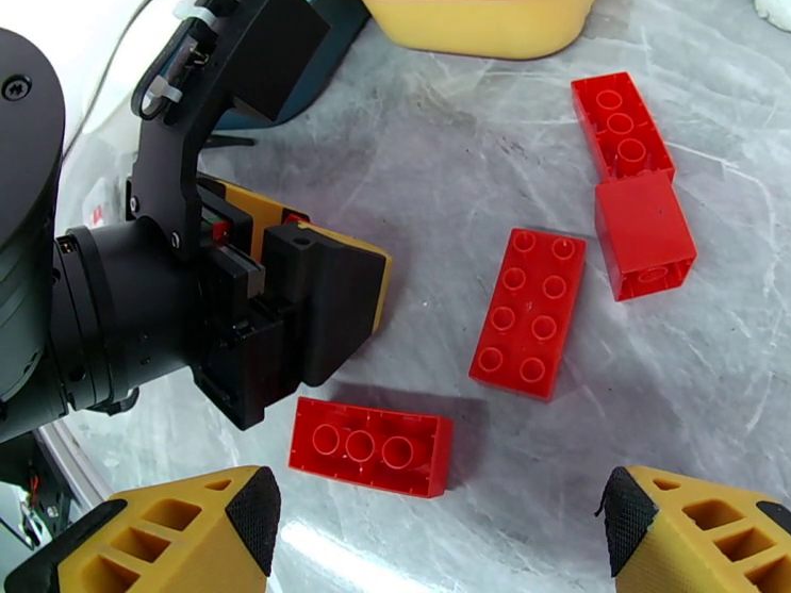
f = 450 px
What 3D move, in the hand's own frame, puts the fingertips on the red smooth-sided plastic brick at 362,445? Left by 3.1 cm, down by 5.3 cm, forward by 6.0 cm
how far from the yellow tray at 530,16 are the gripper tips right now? About 22.0 cm
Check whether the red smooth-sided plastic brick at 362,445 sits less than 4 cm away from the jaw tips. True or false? False
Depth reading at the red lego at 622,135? About 18.3 cm
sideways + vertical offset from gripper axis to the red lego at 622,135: Right by 8.2 cm, up by 5.5 cm
